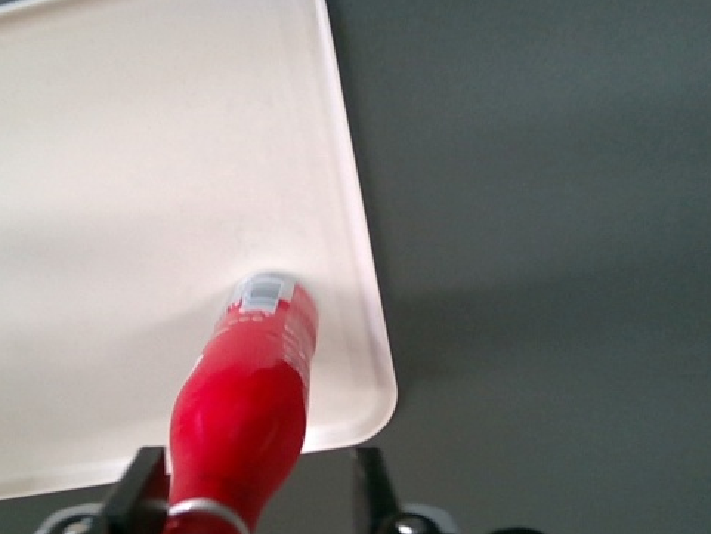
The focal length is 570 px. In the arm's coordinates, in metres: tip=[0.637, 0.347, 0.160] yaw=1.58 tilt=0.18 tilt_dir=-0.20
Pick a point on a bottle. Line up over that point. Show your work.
Bottle: pixel (244, 420)
Going straight down, the gripper lands at: (256, 447)
Error right in the picture ≈ -0.004 m
Error up in the picture ≈ 0.003 m
Picture right, in the arm's axes = (cos(yaw), sin(yaw)) = (cos(1.58), sin(1.58)) = (-0.009, 1.000)
Picture up, in the arm's axes = (-sin(yaw), cos(yaw)) = (-1.000, -0.009)
Move = error right * picture right + error up * picture up = -0.004 * (-0.009, 1.000) + 0.003 * (-1.000, -0.009) = (-0.003, -0.004) m
New position = tip + move = (0.637, 0.347) + (-0.003, -0.004) = (0.634, 0.343) m
Length of the move = sqrt((-0.003)^2 + (-0.004)^2) = 0.005 m
Lined up already (within 0.02 m)? 0.005 < 0.02, so yes
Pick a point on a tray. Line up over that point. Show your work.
Tray: pixel (76, 175)
Going straight down, the gripper lands at: (256, 447)
Error right in the picture ≈ -0.106 m
Error up in the picture ≈ 0.062 m
Picture right, in the arm's axes = (cos(yaw), sin(yaw)) = (cos(1.58), sin(1.58)) = (-0.009, 1.000)
Picture up, in the arm's axes = (-sin(yaw), cos(yaw)) = (-1.000, -0.009)
Move = error right * picture right + error up * picture up = -0.106 * (-0.009, 1.000) + 0.062 * (-1.000, -0.009) = (-0.061, -0.107) m
New position = tip + move = (0.637, 0.347) + (-0.061, -0.107) = (0.576, 0.240) m
Length of the move = sqrt((-0.061)^2 + (-0.107)^2) = 0.123 m
Lined up already (within 0.02 m)? 0.123 >= 0.02, so no
